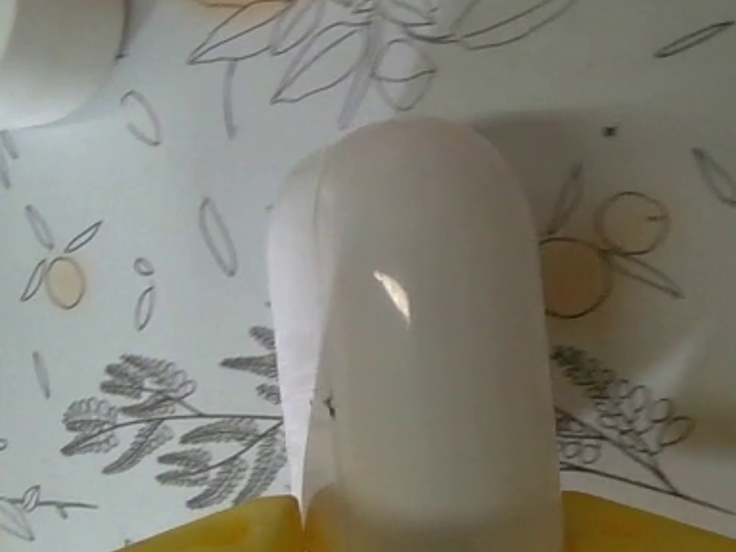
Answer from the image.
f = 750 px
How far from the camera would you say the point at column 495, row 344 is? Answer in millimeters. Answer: 76 millimeters.
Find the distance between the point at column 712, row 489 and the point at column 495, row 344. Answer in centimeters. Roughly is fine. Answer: 4 centimeters.
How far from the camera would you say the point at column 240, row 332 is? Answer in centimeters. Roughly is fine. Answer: 12 centimeters.
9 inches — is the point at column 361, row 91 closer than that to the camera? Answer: Yes.
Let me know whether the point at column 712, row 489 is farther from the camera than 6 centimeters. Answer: Yes.
